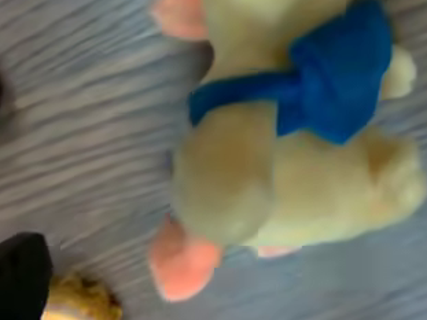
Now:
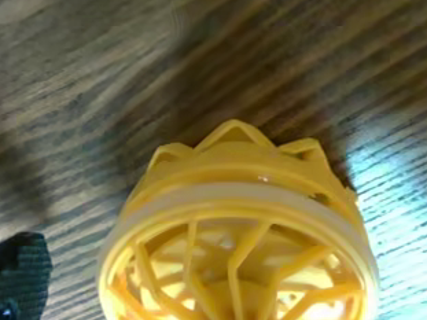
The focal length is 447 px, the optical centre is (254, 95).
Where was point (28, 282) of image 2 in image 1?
on the gripper
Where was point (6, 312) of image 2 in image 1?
on the gripper
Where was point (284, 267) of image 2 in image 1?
out of view
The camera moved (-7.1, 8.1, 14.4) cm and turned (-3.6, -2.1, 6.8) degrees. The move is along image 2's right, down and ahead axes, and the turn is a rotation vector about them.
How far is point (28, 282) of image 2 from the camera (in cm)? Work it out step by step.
Same point in image 1: it moves with the camera, so can't triangulate
Estimated depth ≈ 9.1 cm
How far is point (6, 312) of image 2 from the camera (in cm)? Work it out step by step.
Same point in image 1: it moves with the camera, so can't triangulate
Estimated depth ≈ 8.4 cm
